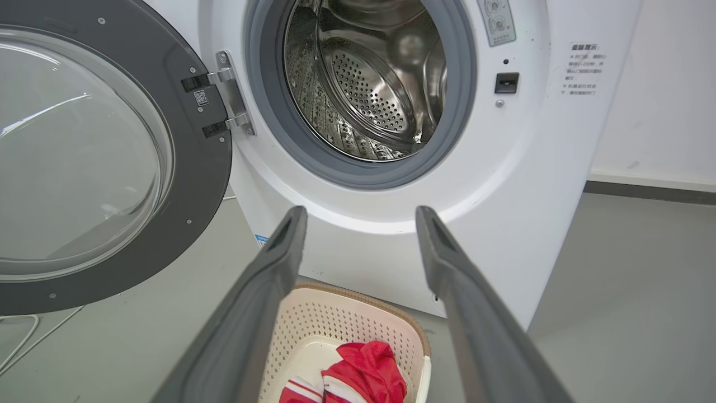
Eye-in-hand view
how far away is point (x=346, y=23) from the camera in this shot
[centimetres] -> The camera is separated from point (x=346, y=23) by 69.4 centimetres.
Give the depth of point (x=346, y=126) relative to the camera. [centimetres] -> Point (x=346, y=126) appears at a camera distance of 78.7 centimetres.
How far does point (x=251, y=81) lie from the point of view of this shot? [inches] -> The distance between the lens and point (x=251, y=81) is 17.5 inches.
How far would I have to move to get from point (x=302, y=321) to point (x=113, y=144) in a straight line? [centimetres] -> Going straight from point (x=302, y=321) to point (x=113, y=144) covers 43.8 centimetres.
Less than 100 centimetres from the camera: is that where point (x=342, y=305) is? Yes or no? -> yes
